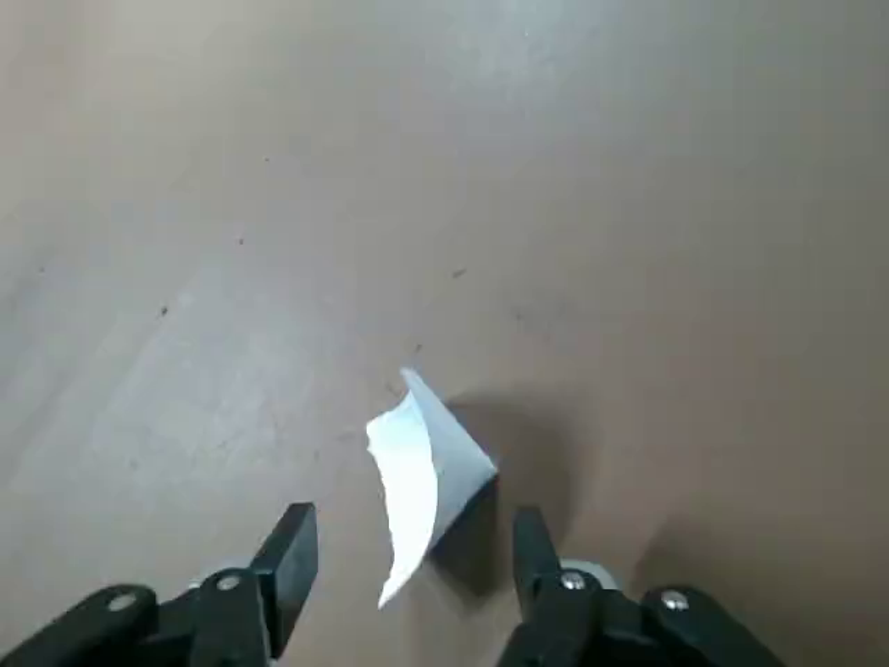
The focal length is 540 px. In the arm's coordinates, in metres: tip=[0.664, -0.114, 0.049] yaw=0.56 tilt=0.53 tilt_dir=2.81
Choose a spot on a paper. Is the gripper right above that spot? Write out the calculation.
Paper: at (434, 466)
Going straight down, the gripper lands at: (433, 522)
Gap right in the picture: about 0.003 m
Gap up in the picture: about 0.017 m
Picture right, in the arm's axes = (cos(yaw), sin(yaw)) = (cos(0.56), sin(0.56)) = (0.847, 0.531)
Picture up, in the arm's axes = (-sin(yaw), cos(yaw)) = (-0.531, 0.847)
Move = gap right * picture right + gap up * picture up = 0.003 * (0.847, 0.531) + 0.017 * (-0.531, 0.847) = (-0.006, 0.016) m
Target = tip + move = (0.664, -0.114) + (-0.006, 0.016) = (0.658, -0.098) m
Length of the move = sqrt((-0.006)^2 + 0.016^2) = 0.017 m
Lined up (within 0.02 m)? 0.017 < 0.02, so yes
